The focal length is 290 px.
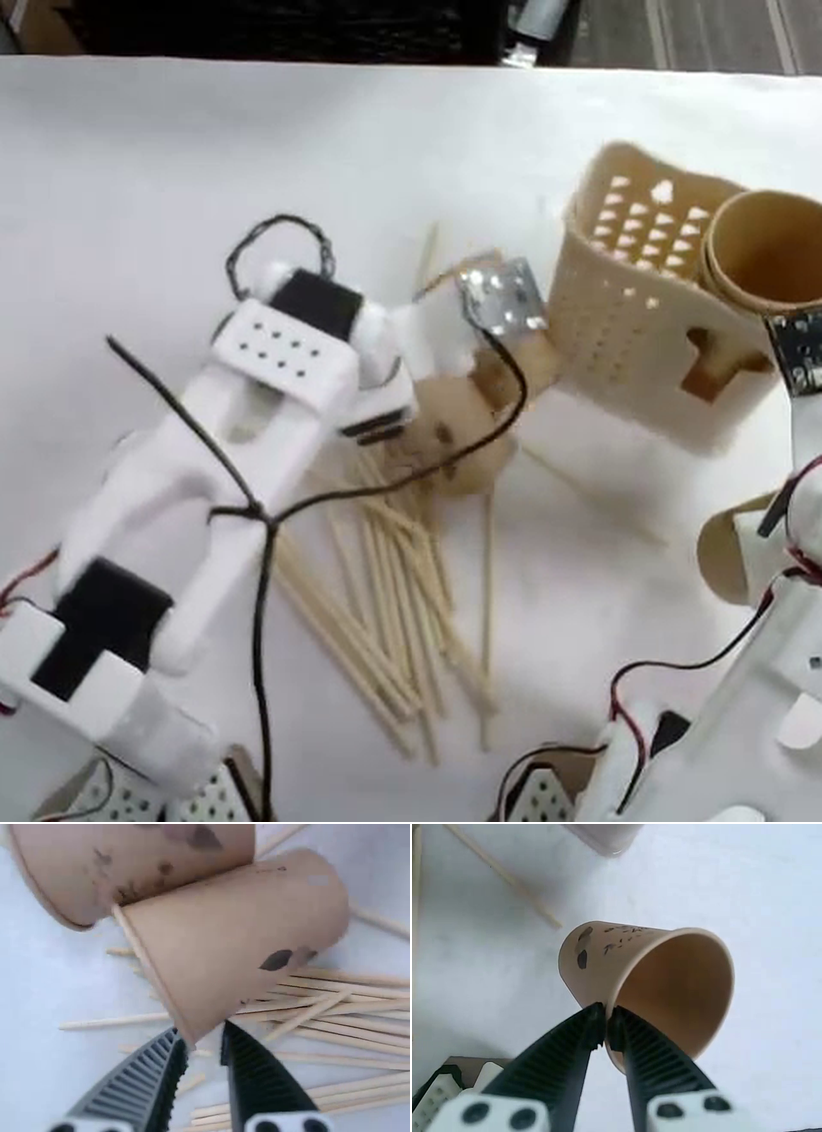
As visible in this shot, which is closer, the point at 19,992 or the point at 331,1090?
the point at 331,1090

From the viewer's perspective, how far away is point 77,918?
117 mm

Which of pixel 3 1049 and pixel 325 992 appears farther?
pixel 3 1049

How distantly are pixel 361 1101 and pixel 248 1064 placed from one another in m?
0.129

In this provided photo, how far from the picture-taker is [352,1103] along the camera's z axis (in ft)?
0.618

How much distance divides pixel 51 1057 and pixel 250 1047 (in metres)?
0.186

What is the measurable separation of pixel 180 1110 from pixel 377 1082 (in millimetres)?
135

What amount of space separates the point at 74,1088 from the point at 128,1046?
0.213ft

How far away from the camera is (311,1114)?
0.077 metres

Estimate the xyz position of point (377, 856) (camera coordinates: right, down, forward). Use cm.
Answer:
(9.4, -6.6, 15.8)

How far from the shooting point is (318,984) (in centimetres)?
17.6

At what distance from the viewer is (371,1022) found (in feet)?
0.577

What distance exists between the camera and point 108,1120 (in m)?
0.079

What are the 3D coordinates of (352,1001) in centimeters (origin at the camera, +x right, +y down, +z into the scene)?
(8.8, 1.3, 17.4)

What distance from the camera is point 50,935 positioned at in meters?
0.208

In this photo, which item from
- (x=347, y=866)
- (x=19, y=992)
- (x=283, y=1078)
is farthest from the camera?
(x=19, y=992)

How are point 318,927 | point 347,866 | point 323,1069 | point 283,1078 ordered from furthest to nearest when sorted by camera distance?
point 323,1069 → point 347,866 → point 318,927 → point 283,1078

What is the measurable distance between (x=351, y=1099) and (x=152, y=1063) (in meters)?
0.148

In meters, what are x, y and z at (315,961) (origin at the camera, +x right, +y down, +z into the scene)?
(0.067, -0.010, 0.176)

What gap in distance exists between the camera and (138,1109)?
84 millimetres

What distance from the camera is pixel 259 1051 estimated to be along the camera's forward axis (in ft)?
0.367

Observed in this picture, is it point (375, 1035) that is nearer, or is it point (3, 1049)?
point (375, 1035)
